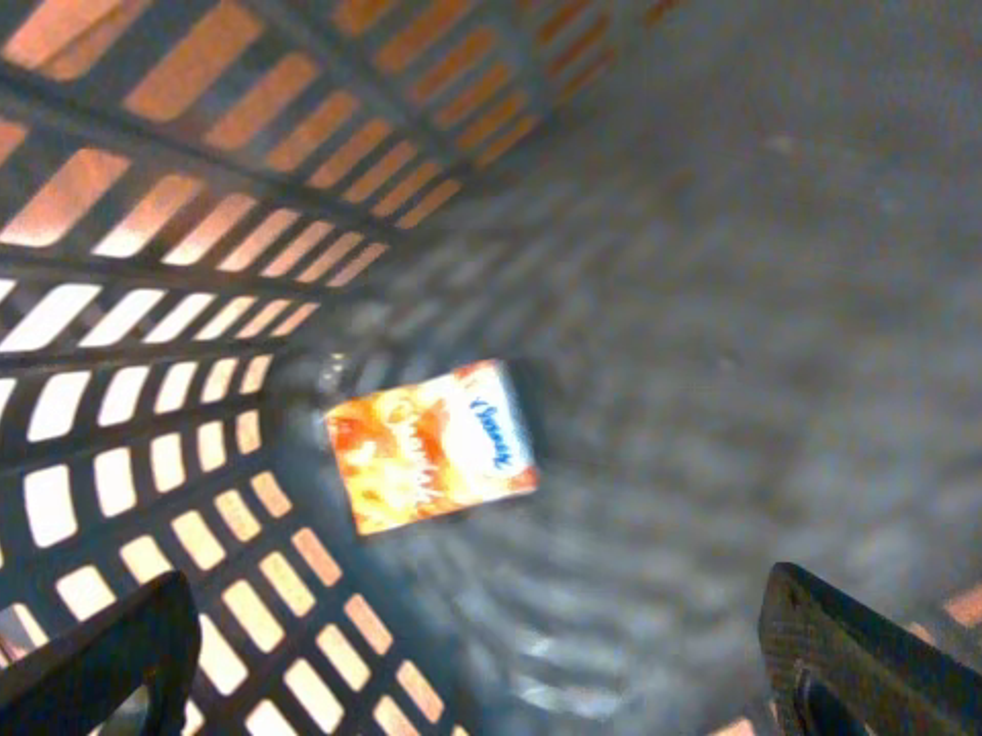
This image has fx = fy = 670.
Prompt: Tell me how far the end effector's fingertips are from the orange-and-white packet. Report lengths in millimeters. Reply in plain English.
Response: The orange-and-white packet lies roughly 170 millimeters from the fingertips.

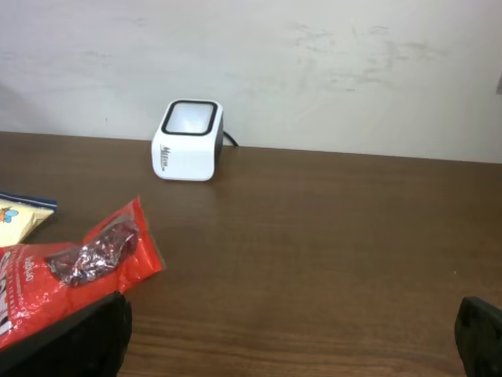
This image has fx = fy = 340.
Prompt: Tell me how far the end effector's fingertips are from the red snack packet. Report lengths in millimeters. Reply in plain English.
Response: The red snack packet lies roughly 277 millimeters from the fingertips.

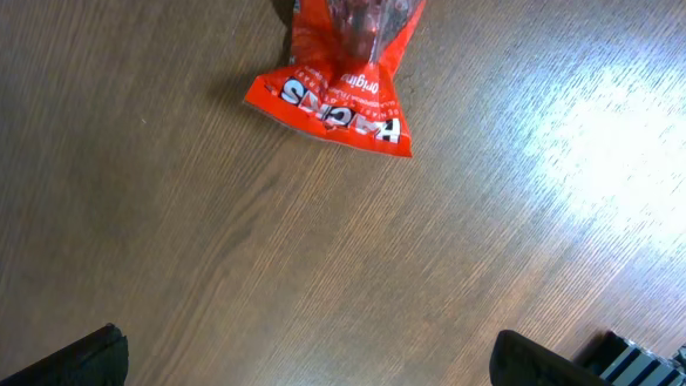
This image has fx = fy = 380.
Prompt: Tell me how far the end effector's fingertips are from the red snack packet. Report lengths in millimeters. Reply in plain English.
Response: The red snack packet lies roughly 185 millimeters from the fingertips.

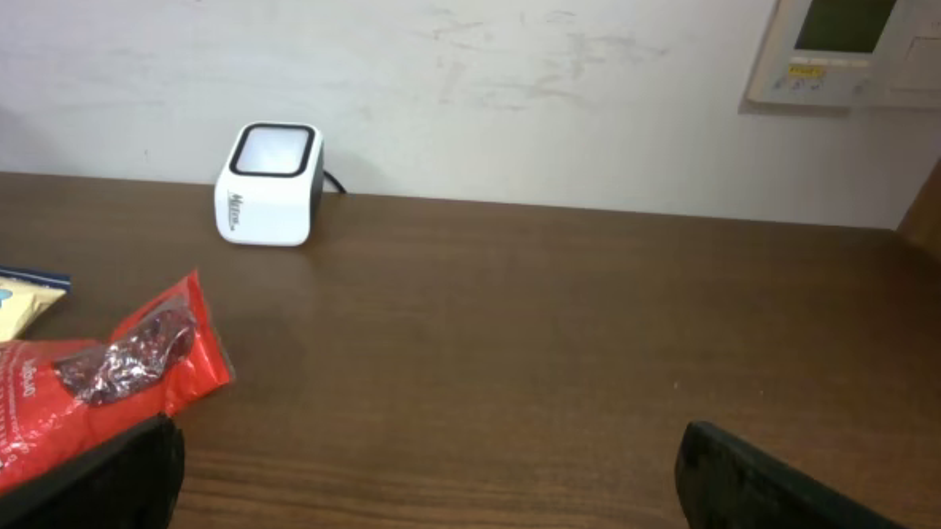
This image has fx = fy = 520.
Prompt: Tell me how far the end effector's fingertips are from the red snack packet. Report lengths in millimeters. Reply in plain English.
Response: The red snack packet lies roughly 276 millimeters from the fingertips.

